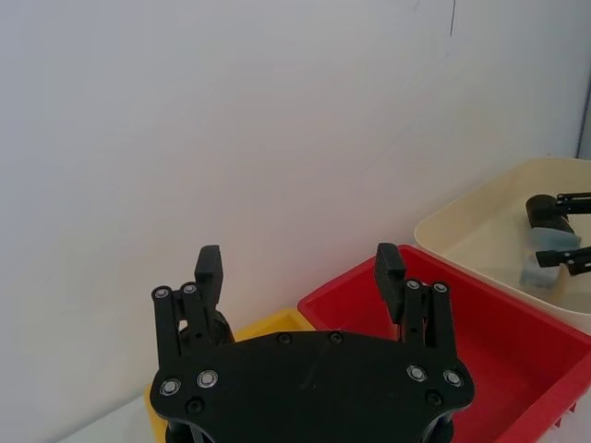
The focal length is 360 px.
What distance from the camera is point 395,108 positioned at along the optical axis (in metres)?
0.472

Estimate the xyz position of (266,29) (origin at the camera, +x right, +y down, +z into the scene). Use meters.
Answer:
(-0.028, -0.189, 0.352)

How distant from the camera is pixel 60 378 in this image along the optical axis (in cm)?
37.6

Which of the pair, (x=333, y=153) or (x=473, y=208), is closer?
(x=333, y=153)

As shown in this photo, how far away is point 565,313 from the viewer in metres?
0.344

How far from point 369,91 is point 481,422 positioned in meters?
0.375

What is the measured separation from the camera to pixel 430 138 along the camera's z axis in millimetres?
527

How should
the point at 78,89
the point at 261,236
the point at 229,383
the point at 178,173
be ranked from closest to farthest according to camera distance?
the point at 229,383 → the point at 78,89 → the point at 178,173 → the point at 261,236

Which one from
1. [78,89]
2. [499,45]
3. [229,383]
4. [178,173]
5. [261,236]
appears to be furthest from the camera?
[499,45]

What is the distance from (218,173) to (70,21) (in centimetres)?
17.4

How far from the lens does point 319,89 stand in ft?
1.336

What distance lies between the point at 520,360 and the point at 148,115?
17.58 inches

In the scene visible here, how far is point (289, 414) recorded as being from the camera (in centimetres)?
9.6

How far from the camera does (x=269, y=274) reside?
1.528 ft

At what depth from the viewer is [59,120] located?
0.296m

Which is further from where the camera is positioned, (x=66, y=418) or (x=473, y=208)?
(x=473, y=208)

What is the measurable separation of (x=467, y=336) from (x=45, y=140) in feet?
1.551

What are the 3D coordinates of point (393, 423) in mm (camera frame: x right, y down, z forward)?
(26, 52, 94)

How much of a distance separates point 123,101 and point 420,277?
386mm

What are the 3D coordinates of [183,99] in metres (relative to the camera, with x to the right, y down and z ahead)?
(-0.104, -0.116, 0.338)

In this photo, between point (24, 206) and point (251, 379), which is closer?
point (251, 379)

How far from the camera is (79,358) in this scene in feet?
1.245

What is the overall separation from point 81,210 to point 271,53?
237 mm
